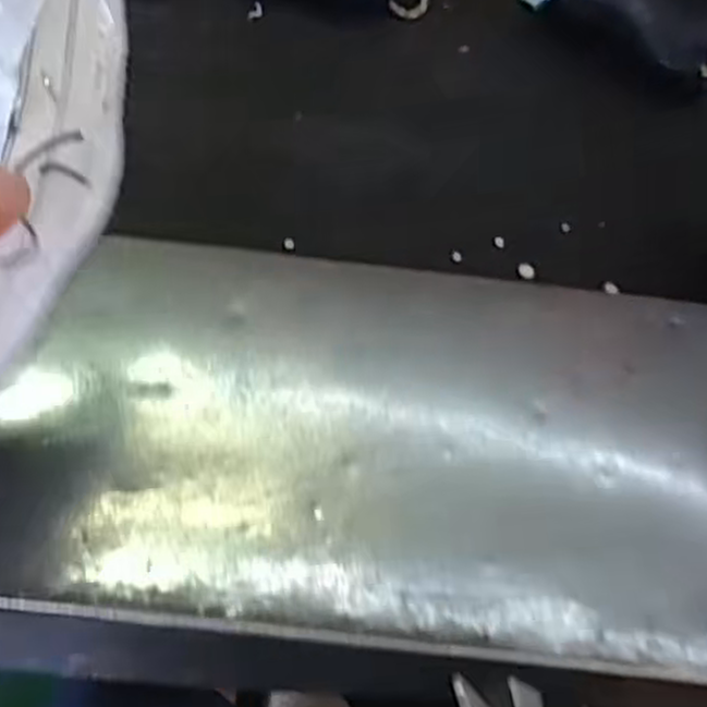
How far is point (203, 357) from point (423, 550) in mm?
157

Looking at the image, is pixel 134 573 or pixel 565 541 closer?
pixel 134 573

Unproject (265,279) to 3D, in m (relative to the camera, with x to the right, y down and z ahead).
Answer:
(-0.055, -0.042, 0.494)

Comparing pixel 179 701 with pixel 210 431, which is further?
pixel 179 701

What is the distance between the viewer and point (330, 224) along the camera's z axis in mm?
593

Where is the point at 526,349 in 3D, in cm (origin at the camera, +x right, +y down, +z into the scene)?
(9.2, 0.0, 49.4)

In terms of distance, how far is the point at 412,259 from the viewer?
591mm

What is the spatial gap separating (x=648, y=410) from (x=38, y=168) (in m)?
0.35

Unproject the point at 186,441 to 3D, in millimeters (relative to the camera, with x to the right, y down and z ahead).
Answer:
(-91, 48, 438)

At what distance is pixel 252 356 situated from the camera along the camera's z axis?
0.47 metres

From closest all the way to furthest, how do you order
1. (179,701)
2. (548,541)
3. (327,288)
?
(548,541) < (327,288) < (179,701)

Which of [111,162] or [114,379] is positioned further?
[114,379]

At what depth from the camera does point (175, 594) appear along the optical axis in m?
0.39

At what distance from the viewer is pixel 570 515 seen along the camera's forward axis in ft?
1.48

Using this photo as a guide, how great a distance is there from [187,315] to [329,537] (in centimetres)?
14.9

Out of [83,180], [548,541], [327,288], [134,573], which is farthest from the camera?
[327,288]

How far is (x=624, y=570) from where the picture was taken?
44.0 cm

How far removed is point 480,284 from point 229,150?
0.21 m

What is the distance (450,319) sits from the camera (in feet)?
1.63

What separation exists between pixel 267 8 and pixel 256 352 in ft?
1.11

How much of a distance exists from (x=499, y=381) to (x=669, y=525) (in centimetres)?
11.3

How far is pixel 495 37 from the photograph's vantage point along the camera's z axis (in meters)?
0.68

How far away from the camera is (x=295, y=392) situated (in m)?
0.46
